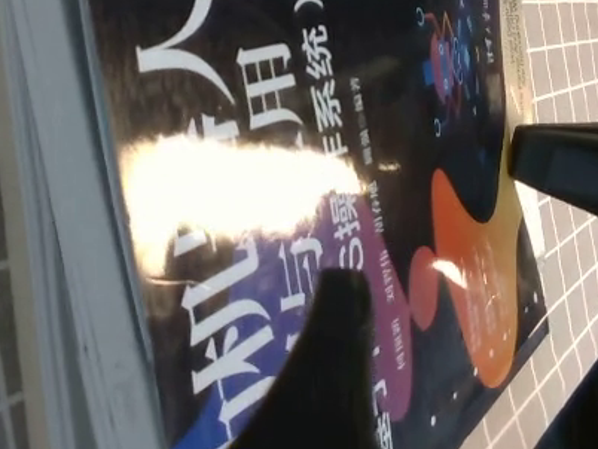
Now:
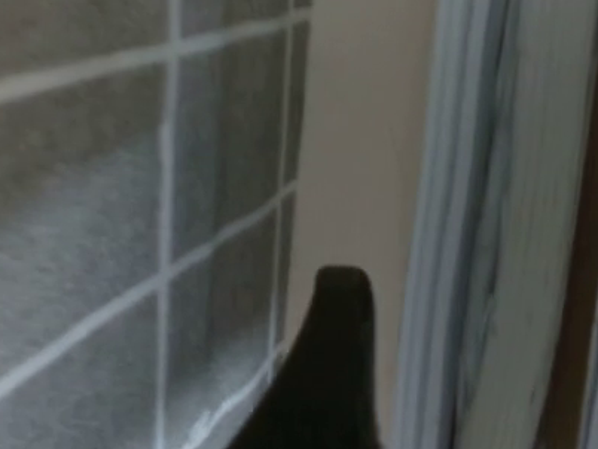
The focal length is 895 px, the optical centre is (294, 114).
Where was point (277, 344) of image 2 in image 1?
[12, 391]
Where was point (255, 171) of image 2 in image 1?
out of view
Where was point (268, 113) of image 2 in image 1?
out of view
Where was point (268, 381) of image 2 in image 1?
[2, 419]
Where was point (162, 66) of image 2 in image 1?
out of view
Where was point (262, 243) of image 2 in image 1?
out of view
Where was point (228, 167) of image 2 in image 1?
out of view
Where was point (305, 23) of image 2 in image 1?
out of view
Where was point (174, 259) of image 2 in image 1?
out of view
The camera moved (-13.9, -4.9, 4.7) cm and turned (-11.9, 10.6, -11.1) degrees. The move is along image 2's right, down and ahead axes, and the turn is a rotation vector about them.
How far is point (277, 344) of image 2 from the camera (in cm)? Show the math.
In image 1: (12, 391)
Lens distortion: small
With the camera's turn undone = (12, 391) rotated by (11.9, -10.6, 11.1) degrees = (-202, 134)
Disparity in x = -202 - 277 = -479 px
Pixels from centre = -202 - 294 = -496 px
Depth = (focal length * move right - pixels from centre * move ahead) / disparity = (895 * (-13.9) - (-496) * 4.7) / (-479) = (-12440.5 - (-2331.2)) / (-479) = -10109.3 / (-479) = 21.1 cm
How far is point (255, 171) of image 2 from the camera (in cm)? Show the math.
In image 1: out of view, so can't triangulate
Depth ~ 18.5 cm
